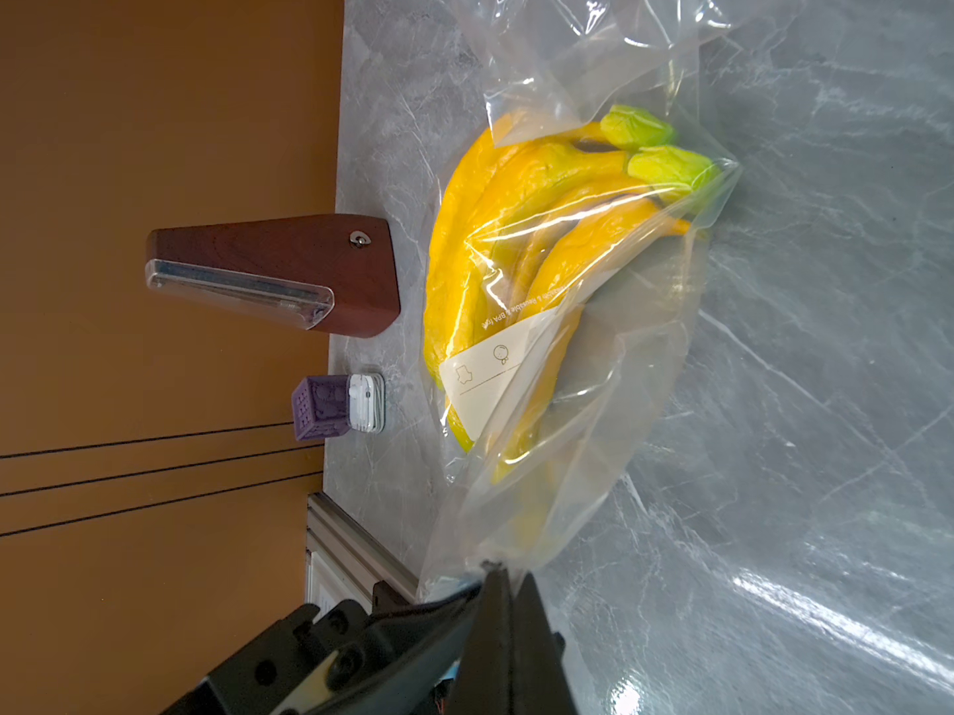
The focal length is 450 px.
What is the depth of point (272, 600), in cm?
61.3
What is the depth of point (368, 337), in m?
0.511
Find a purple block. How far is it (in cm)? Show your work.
Location: (319, 401)
Edge pixels: (319, 376), (323, 437)
Span in the image = √((323 - 319)² + (437 - 376)²) = 61 px
True span ≈ 6.7 cm
Depth = focal length · true span / span in the image = 450 · 6.7 / 61 = 49.4 cm
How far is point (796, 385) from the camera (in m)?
0.204
